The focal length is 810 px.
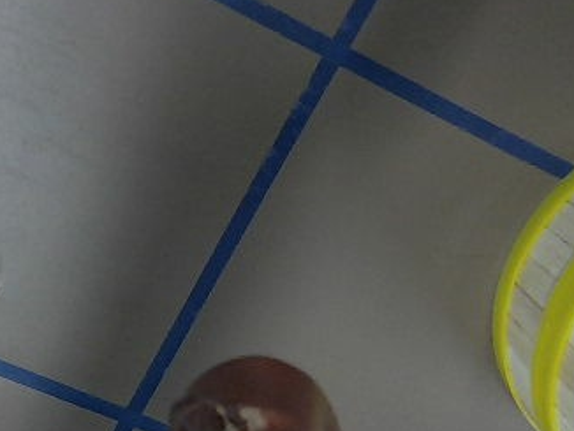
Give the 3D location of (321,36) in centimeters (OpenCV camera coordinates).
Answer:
(1.7, -9.0, 41.4)

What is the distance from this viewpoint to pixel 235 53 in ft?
1.343

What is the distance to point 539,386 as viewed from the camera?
0.426m

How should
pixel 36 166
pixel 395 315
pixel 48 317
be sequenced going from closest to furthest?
pixel 36 166
pixel 48 317
pixel 395 315

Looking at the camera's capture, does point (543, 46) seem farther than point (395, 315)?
No

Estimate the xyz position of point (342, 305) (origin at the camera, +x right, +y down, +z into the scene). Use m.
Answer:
(0.031, 0.051, 0.470)

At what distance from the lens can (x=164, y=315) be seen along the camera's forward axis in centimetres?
45.4

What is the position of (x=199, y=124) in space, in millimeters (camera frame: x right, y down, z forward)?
(-45, -47, 419)

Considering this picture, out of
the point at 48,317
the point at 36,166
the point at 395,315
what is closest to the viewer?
the point at 36,166

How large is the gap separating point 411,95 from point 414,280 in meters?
0.107

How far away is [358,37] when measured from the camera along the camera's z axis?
1.370 feet

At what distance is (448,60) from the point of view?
429 mm

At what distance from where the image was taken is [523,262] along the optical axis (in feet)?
1.510

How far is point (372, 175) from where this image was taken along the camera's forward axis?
445 millimetres

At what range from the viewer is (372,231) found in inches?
17.96

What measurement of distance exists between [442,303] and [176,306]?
0.501ft

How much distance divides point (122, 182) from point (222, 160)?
54mm

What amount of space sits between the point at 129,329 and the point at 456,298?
0.617 feet

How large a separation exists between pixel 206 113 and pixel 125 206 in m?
0.066

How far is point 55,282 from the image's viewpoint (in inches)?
17.16

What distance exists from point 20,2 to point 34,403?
8.94 inches

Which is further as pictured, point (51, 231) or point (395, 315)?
point (395, 315)

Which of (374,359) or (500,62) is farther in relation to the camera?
(374,359)
